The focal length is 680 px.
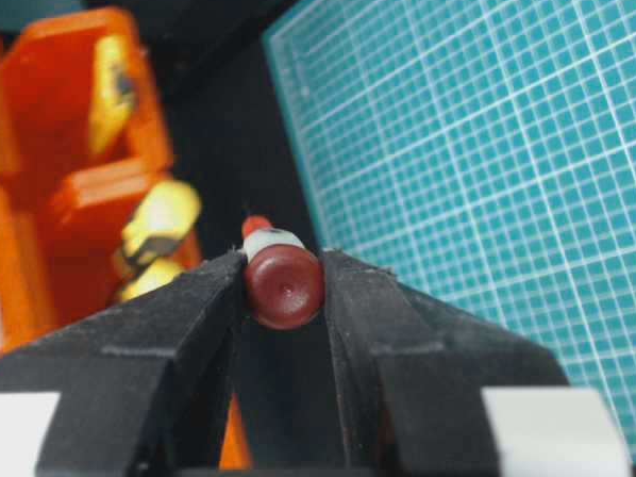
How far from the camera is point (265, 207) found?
0.571 m

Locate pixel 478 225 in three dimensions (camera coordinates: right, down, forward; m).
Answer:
(0.098, -0.008, 0.416)

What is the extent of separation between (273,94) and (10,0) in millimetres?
256

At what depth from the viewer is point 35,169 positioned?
1.515 feet

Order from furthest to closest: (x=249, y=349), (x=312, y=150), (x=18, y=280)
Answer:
(x=249, y=349), (x=312, y=150), (x=18, y=280)

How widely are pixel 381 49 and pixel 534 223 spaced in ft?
0.523

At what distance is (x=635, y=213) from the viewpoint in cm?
34.6

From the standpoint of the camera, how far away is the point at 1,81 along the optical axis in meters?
0.421

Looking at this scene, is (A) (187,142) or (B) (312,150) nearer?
(B) (312,150)

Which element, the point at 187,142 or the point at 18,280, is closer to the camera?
the point at 18,280

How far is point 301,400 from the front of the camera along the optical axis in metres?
0.563

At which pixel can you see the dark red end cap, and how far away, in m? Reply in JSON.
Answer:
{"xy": [285, 288], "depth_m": 0.147}

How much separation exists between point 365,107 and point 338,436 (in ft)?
0.833

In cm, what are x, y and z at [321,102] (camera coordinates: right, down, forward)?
(0.3, -10.1, 50.6)

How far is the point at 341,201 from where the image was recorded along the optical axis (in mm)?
501

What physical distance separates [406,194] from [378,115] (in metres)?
0.059

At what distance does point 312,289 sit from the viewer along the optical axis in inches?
5.81

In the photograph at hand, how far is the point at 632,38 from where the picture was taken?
33.8 centimetres
